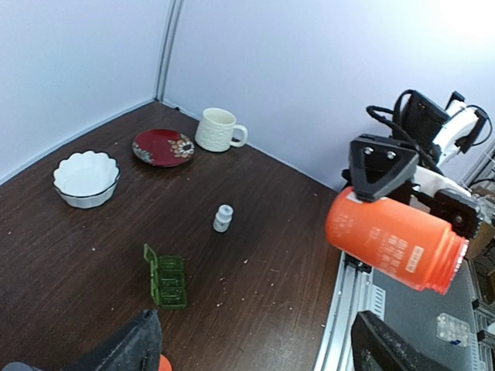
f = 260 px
> Suppose the orange bottle seen at 411,245 gets nudged to the right in the picture; would it end up more centred?
Options: yes | no
no
> Which has fewer pixel columns between it and the image's left edge: the orange bottle seen at 411,245 or the small white bottle seen at 224,216?
Options: the orange bottle | the small white bottle
the small white bottle
> Suppose a person claims the small white bottle seen at 224,216 is closer to the lens than the orange bottle seen at 411,245. Is that person wrong or right?
Options: right | wrong
wrong
